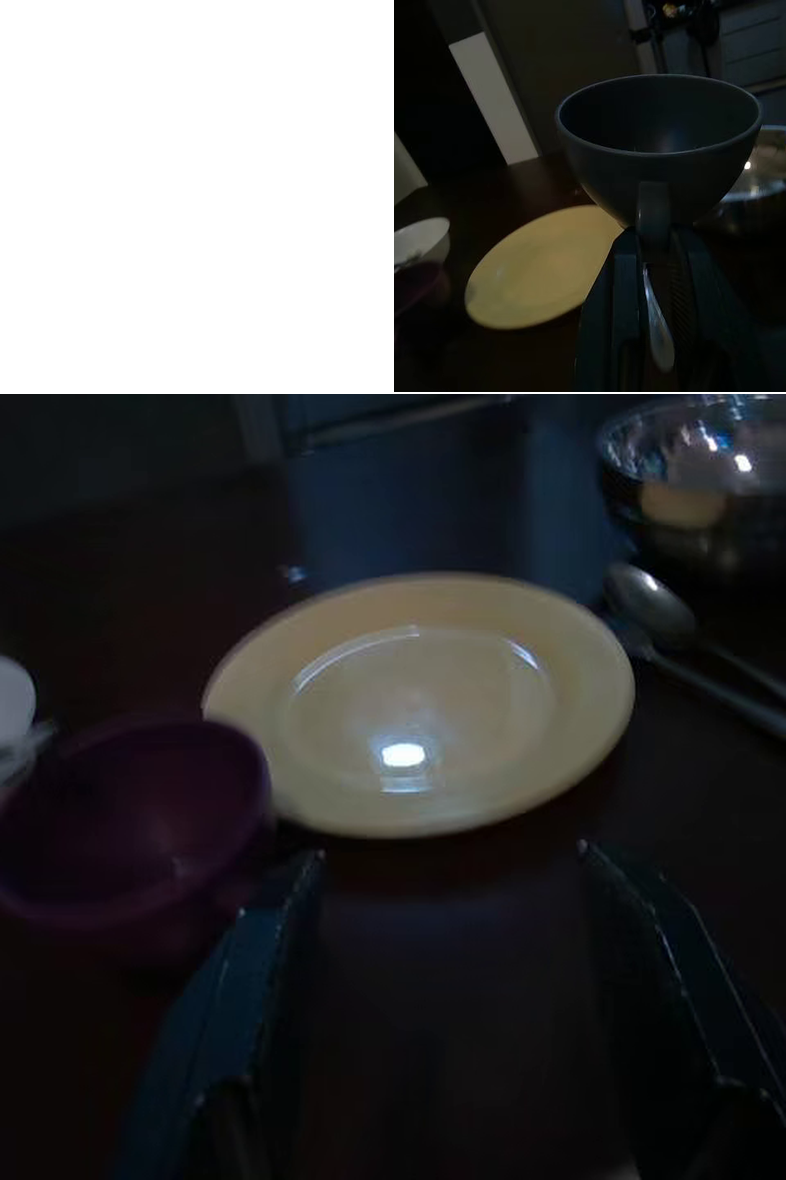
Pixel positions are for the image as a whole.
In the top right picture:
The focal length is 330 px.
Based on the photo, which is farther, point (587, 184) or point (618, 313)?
point (587, 184)

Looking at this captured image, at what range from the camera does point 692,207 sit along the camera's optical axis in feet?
0.394

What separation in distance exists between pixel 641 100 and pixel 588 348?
0.154 meters

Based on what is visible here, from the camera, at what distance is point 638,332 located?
6.5cm

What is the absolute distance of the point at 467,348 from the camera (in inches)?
13.14

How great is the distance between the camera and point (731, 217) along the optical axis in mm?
290

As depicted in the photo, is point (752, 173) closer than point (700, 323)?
No

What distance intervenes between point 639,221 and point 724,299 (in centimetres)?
3.8

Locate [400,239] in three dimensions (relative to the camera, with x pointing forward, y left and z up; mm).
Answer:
(528, 287, -66)

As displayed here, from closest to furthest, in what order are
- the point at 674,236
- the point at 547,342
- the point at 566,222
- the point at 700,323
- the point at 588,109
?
the point at 700,323
the point at 674,236
the point at 588,109
the point at 547,342
the point at 566,222

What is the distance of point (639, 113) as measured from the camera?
19.1 cm

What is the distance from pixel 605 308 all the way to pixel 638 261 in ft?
0.052

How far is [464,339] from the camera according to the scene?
34.6 cm

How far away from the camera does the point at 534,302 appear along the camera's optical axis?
347 mm

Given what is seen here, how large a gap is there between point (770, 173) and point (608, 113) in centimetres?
25.0

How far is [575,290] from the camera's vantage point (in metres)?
0.344

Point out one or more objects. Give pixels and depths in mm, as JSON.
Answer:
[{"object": "grey bowl", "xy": [658, 139], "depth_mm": 193}]

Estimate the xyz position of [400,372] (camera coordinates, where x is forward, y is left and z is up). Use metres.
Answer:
(0.336, 0.180, -0.170)
